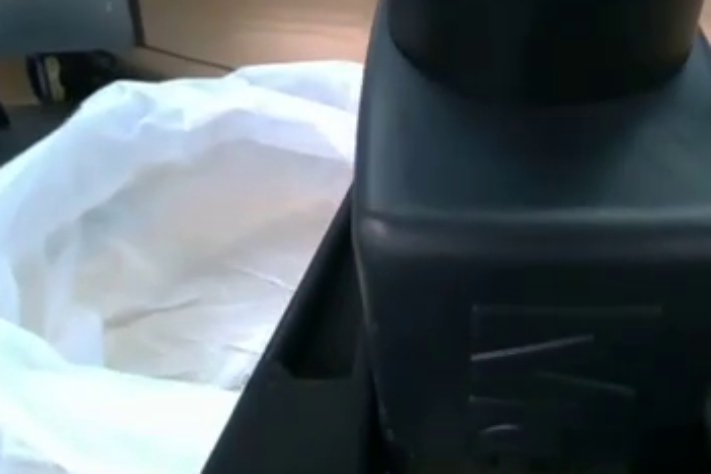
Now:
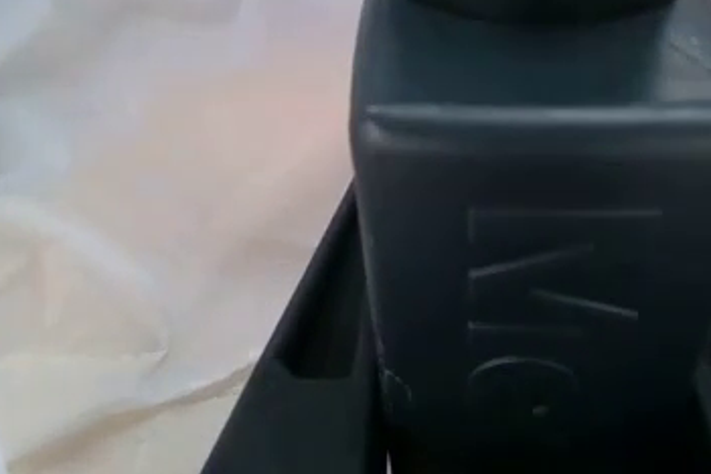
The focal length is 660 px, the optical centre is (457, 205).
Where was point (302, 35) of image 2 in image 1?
[225, 174]
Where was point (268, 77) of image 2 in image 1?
[212, 191]
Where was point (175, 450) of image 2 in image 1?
[144, 324]
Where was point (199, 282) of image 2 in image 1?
[172, 272]
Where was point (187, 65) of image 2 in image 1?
[175, 186]
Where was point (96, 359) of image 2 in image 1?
[124, 291]
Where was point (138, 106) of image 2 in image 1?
[155, 200]
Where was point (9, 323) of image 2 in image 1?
[96, 270]
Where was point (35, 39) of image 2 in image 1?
[117, 177]
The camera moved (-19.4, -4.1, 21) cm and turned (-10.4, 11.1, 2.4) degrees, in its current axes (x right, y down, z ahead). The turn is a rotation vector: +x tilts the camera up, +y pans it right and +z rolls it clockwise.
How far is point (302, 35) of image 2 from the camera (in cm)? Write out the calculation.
Match in image 1: (225, 174)
Lens distortion: small
Corrected for the turn = (225, 174) rotated by (10.4, -11.1, -2.4) degrees = (56, 56)
Shift in x = 56 - 302 = -246 px
Pixels from centre = 56 - 457 = -401 px
Depth = (focal length * move right - pixels from centre * move ahead) / shift = (660 * (-19.4) - (-401) * 21) / (-246) = (-12804 - (-8421)) / (-246) = -4383 / (-246) = 17.8 cm
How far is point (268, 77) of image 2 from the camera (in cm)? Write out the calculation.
Match in image 1: (212, 191)
Lens distortion: small
Corrected for the turn = (212, 191) rotated by (10.4, -11.1, -2.4) degrees = (43, 76)
Shift in x = 43 - 268 = -225 px
Pixels from centre = 43 - 457 = -414 px
Depth = (focal length * move right - pixels from centre * move ahead) / shift = (660 * (-19.4) - (-414) * 21) / (-225) = (-12804 - (-8694)) / (-225) = -4110 / (-225) = 18.3 cm
